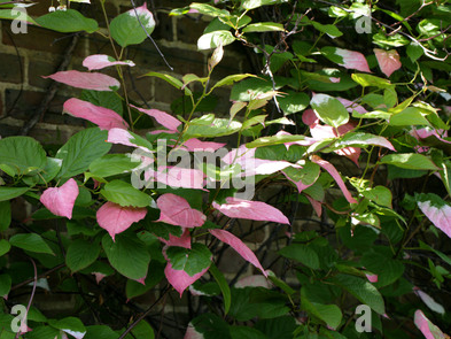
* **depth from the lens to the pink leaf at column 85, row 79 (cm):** 155.4
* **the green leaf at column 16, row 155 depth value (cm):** 142.2
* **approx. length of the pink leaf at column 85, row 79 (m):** 0.144
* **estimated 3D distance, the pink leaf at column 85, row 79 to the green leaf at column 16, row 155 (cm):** 22.3
